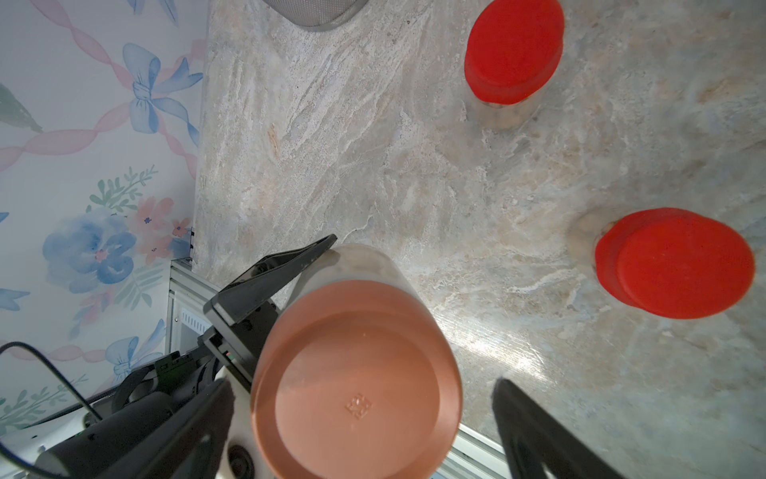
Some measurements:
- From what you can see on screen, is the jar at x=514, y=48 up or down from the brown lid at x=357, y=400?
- Up
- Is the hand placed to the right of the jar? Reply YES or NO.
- NO
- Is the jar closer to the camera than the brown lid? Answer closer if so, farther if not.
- Farther
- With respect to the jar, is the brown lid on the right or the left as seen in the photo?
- Left
